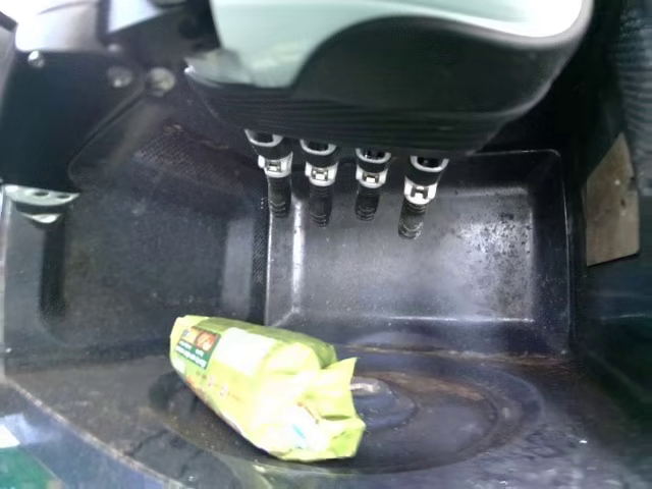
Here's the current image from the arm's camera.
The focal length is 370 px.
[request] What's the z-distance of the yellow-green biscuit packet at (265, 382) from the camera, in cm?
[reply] 12.6 cm or so.
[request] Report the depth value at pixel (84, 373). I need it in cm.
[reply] The camera is 17.4 cm from pixel (84, 373).
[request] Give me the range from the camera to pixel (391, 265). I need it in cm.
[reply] About 37.0 cm.
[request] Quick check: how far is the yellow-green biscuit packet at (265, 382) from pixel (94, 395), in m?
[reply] Around 0.100 m.
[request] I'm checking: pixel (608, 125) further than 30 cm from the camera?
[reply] No
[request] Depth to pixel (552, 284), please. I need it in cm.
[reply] About 28.9 cm from the camera.
